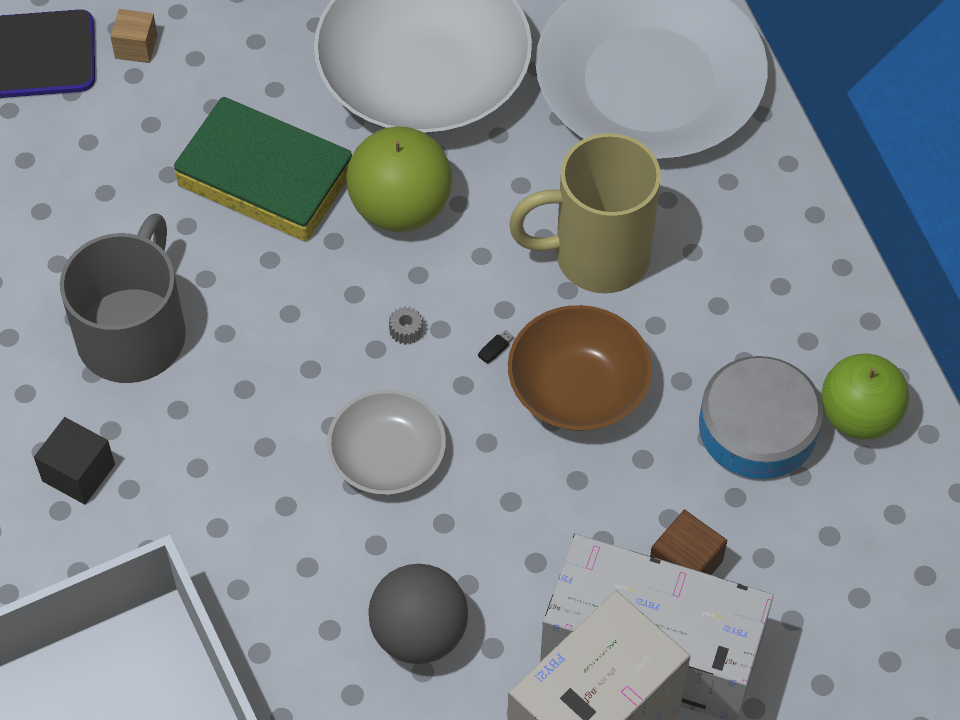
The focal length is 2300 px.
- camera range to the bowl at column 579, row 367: 1.67 meters
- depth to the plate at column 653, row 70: 1.80 meters
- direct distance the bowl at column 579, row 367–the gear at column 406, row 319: 0.13 meters
